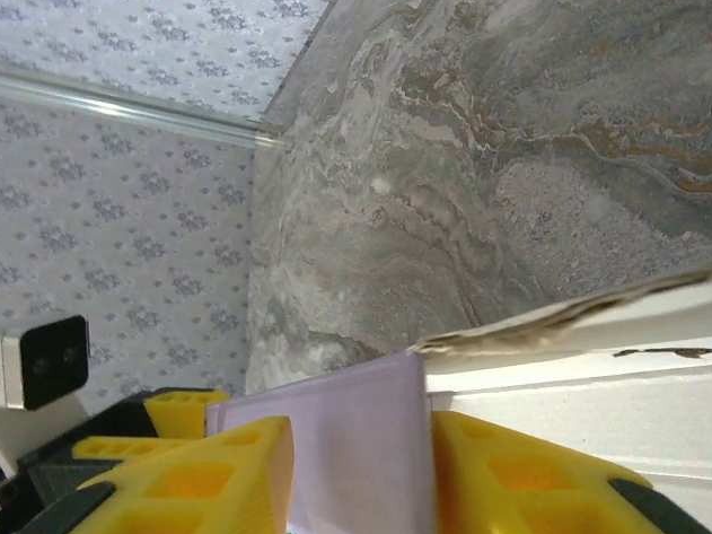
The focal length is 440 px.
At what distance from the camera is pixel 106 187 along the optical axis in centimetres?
72.4

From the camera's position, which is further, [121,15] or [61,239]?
[61,239]

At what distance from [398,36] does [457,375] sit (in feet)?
0.908

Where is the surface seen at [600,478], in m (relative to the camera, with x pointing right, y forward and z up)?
(0.036, 0.063, -0.031)

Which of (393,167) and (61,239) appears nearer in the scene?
(393,167)

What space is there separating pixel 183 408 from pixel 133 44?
59.8 centimetres

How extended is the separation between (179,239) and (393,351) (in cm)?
55.3

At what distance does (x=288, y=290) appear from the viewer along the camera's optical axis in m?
0.563

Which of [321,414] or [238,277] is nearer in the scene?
[321,414]

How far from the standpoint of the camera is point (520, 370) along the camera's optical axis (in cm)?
22.4

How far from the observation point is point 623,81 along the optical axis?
0.189 metres

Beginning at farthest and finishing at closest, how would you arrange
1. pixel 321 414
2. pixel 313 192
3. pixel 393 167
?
pixel 313 192 > pixel 393 167 > pixel 321 414

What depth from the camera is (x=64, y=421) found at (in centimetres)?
23.1

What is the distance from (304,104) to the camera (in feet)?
1.869

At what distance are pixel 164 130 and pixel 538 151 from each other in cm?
73.1

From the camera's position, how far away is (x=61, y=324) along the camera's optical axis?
230 mm

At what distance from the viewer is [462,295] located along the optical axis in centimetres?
27.0

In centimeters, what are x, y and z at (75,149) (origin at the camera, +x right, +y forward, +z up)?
(-45.9, 71.4, 19.2)

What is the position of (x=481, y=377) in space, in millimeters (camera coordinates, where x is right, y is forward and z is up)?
(71, 248, -63)

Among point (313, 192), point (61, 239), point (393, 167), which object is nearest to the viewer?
point (393, 167)

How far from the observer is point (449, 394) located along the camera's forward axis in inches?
10.68

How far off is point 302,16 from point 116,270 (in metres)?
0.479

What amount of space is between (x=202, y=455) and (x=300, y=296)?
0.452 meters
